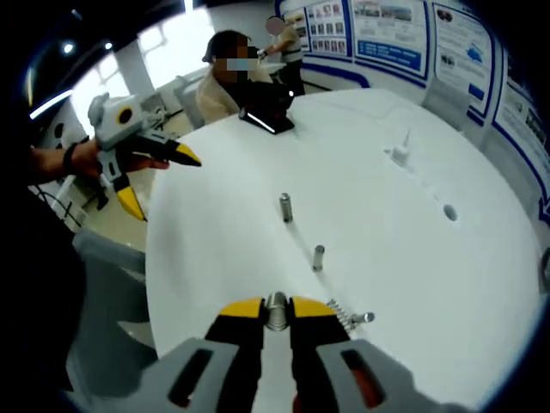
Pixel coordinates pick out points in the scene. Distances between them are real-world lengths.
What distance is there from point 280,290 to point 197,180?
1.023ft

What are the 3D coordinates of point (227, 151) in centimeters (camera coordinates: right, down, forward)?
(-13.3, -16.1, 44.2)

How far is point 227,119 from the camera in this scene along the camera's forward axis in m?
0.591

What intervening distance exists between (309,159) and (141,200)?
6.950 feet

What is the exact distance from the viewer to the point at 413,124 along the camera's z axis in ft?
1.475

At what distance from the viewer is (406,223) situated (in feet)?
0.824

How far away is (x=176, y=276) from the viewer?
253 millimetres

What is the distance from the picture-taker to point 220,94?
2.025 feet

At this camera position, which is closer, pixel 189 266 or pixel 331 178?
pixel 189 266

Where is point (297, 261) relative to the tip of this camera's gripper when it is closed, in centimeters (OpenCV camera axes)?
(2.4, 0.7, 12.1)

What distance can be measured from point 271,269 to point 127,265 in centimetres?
28.3

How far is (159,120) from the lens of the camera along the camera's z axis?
1.834 metres

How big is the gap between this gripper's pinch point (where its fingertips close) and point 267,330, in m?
0.112

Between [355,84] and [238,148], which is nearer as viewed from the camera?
[238,148]

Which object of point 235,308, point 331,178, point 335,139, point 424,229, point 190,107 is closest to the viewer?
point 235,308

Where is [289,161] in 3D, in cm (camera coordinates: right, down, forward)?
(2.4, -11.2, 37.9)

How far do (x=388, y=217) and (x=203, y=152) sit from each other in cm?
48.1

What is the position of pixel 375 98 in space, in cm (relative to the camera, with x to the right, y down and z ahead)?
(43.4, -51.2, 60.0)

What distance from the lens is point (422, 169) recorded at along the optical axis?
0.317 metres

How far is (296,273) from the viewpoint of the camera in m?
0.237

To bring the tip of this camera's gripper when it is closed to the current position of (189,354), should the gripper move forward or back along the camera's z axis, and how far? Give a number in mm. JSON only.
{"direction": "back", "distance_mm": 81}

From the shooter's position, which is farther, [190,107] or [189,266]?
[190,107]

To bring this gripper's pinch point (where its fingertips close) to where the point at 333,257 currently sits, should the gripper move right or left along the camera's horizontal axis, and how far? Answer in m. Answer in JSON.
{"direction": "right", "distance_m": 0.074}

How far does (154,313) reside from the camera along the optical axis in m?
0.213

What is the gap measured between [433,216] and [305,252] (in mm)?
259

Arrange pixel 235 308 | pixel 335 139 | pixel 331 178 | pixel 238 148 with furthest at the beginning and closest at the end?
pixel 238 148 > pixel 335 139 > pixel 331 178 > pixel 235 308

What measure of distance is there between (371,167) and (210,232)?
1.133ft
